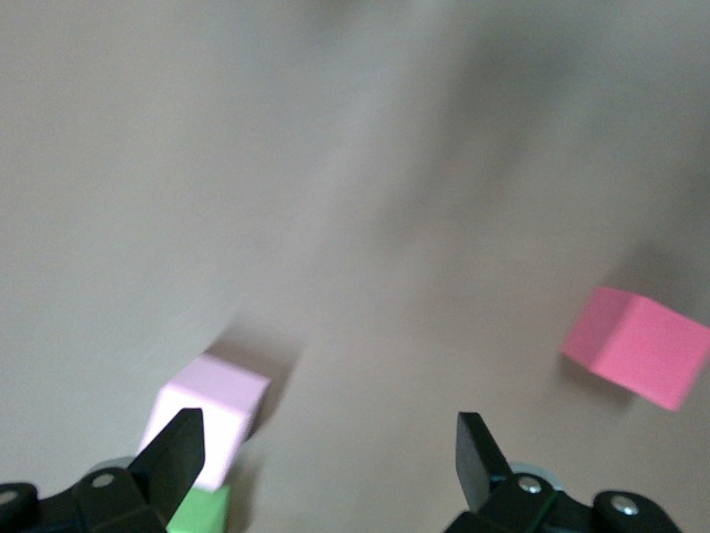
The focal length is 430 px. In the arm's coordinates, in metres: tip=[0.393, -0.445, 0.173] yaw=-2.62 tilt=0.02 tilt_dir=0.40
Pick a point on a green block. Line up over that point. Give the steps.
Green block: at (201, 513)
Spot straight below the gripper: (349, 329)
Gap right in the picture: about -0.115 m
Gap up in the picture: about -0.134 m
Picture right, in the arm's axes = (cos(yaw), sin(yaw)) = (cos(-2.62), sin(-2.62)) = (-0.867, -0.498)
Picture up, in the arm's axes = (-sin(yaw), cos(yaw)) = (0.498, -0.867)
Move = gap right * picture right + gap up * picture up = -0.115 * (-0.867, -0.498) + (-0.134) * (0.498, -0.867) = (0.033, 0.173) m
Target = tip + move = (0.393, -0.445) + (0.033, 0.173) = (0.426, -0.272) m
Length of the move = sqrt(0.033^2 + 0.173^2) = 0.176 m
Lined up to begin with (within 0.02 m)? 0.176 >= 0.02, so no
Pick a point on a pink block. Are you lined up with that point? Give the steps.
Pink block: at (629, 339)
Spot straight below the gripper: (349, 329)
Gap right in the picture: about 0.191 m
Gap up in the picture: about 0.002 m
Picture right, in the arm's axes = (cos(yaw), sin(yaw)) = (cos(-2.62), sin(-2.62)) = (-0.867, -0.498)
Picture up, in the arm's axes = (-sin(yaw), cos(yaw)) = (0.498, -0.867)
Move = gap right * picture right + gap up * picture up = 0.191 * (-0.867, -0.498) + 0.002 * (0.498, -0.867) = (-0.165, -0.097) m
Target = tip + move = (0.393, -0.445) + (-0.165, -0.097) = (0.228, -0.542) m
Length of the move = sqrt((-0.165)^2 + (-0.097)^2) = 0.191 m
Lined up (within 0.02 m)? 0.191 >= 0.02, so no
